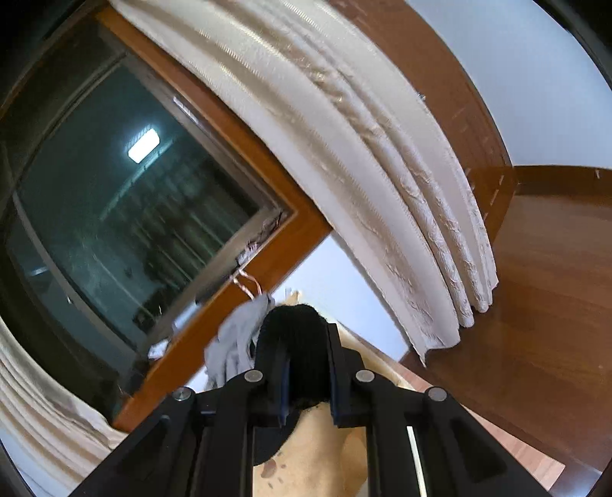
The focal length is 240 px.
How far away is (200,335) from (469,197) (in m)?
0.954

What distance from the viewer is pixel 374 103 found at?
477mm

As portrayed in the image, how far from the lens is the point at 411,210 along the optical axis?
60.2cm

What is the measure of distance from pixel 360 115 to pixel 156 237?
2.205 ft

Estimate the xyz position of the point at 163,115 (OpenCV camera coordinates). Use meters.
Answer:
(-0.477, -0.491, 0.532)

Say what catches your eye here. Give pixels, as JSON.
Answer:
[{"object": "cream curtain", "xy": [383, 172]}]

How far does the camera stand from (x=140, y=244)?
1.945ft

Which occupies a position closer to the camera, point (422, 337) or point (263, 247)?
point (263, 247)

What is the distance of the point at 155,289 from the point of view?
633 millimetres

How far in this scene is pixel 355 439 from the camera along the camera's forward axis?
0.758 ft

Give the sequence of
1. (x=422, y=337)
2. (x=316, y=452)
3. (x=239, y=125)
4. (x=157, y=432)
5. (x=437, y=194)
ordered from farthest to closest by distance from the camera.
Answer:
(x=422, y=337) > (x=437, y=194) > (x=239, y=125) > (x=316, y=452) > (x=157, y=432)

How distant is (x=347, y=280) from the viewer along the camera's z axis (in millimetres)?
728

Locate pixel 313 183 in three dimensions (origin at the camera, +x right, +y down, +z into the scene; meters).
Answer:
(0.009, -0.206, 0.559)

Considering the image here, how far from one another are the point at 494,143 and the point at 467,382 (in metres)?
1.355

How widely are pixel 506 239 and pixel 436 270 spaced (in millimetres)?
738

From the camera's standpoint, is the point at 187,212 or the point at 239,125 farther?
the point at 187,212

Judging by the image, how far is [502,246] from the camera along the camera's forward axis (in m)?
0.936

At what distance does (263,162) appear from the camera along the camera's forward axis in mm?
560
